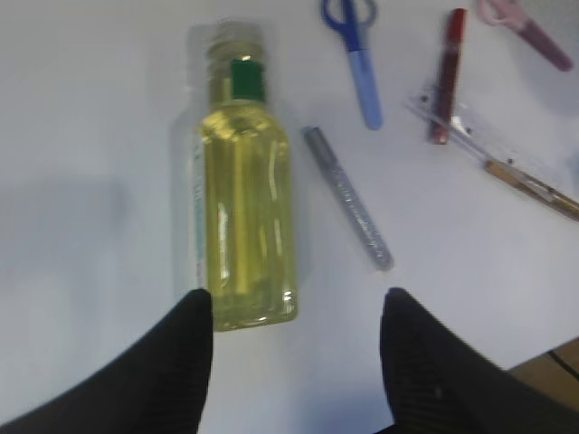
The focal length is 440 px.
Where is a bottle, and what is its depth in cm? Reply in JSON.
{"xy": [243, 209], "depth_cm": 27.5}
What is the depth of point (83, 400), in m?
0.070
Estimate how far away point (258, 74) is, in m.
0.299
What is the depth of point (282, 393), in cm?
31.8
